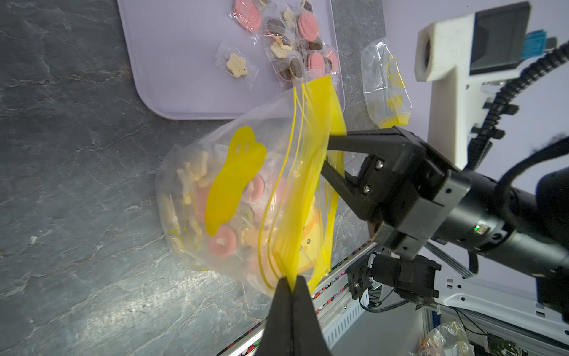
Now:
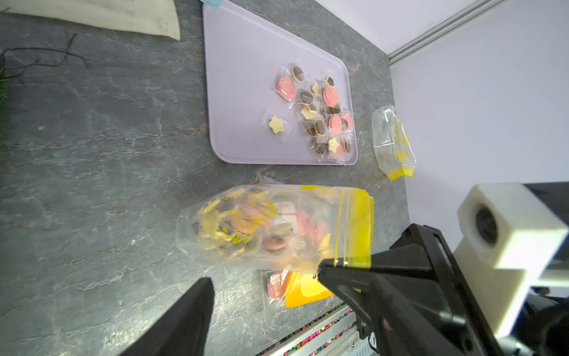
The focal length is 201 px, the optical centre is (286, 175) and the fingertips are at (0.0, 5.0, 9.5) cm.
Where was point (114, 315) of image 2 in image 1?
[24, 336]
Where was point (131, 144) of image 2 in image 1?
[0, 98]
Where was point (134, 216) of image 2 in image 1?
[27, 203]
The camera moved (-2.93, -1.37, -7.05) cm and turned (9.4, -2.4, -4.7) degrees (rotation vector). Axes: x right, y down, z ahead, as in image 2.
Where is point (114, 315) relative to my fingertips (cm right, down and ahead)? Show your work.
Match in image 1: (24, 336)
Lens distortion: small
With the camera's turn undone = (24, 336) rotated by (-9.4, 2.4, 4.7) degrees = (-5, 361)
Disparity in x = -5 − 114 = -119 px
Pixels from centre = -5 − 286 = -291 px
Depth = (focal length × move right − pixels from centre × move ahead) ÷ disparity = (201 × (-2.93) − (-291) × (-7.05)) ÷ (-119) = (-588.93 − 2051.55) ÷ (-119) = -2640.48 ÷ (-119) = 22.2 cm
Right of the camera ≈ -19.2 cm
Down from the camera ≈ 14.6 cm
From the fingertips = (right, down, depth) − fingertips = (-19.2, 14.6, 22.2) − (0.0, 5.0, 9.5) = (-19.2, 9.6, 12.7) cm
Between the fingers? no
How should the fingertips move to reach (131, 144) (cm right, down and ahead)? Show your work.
Match in image 1: (0, 98)
Lens distortion: small
With the camera's turn undone = (0, 98) rotated by (-9.4, 2.4, 4.7) degrees = (43, 117)
Disparity in x = 43 − 131 = -88 px
Pixels from centre = 43 − 286 = -243 px
Depth = (focal length × move right − pixels from centre × move ahead) ÷ disparity = (201 × (-2.93) − (-243) × (-7.05)) ÷ (-88) = (-588.93 − 1713.15) ÷ (-88) = -2302.08 ÷ (-88) = 26.2 cm
Right of the camera ≈ -20.4 cm
Down from the camera ≈ -3.7 cm
From the fingertips = (right, down, depth) − fingertips = (-20.4, -3.7, 26.2) − (0.0, 5.0, 9.5) = (-20.4, -8.7, 16.7) cm
Between the fingers? no
